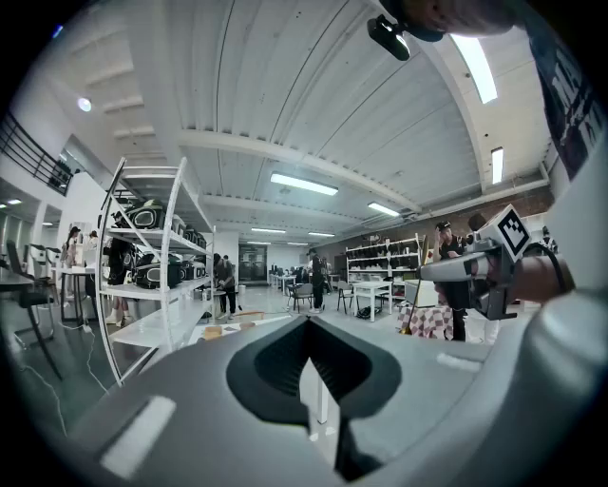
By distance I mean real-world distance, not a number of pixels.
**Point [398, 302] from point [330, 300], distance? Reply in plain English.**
The distance of point [398, 302] from point [330, 300] is about 2.10 m.

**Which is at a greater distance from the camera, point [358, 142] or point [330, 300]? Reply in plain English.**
Between point [358, 142] and point [330, 300], the one lying at greater depth is point [330, 300].

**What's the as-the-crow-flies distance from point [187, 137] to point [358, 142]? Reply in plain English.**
The distance separating point [187, 137] and point [358, 142] is roughly 2.28 m.

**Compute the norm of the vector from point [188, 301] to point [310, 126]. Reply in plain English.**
Going straight from point [188, 301] to point [310, 126] covers 3.20 m.

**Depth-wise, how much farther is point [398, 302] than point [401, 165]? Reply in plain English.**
Measured from the camera, point [398, 302] sits behind point [401, 165] by 1.43 m.

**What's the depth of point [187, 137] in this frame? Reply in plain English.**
Point [187, 137] appears at a camera distance of 1.24 m.

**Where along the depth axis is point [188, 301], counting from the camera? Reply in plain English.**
The camera depth at point [188, 301] is 1.95 m.

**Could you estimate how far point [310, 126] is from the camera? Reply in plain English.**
The picture puts point [310, 126] at a depth of 1.50 m.

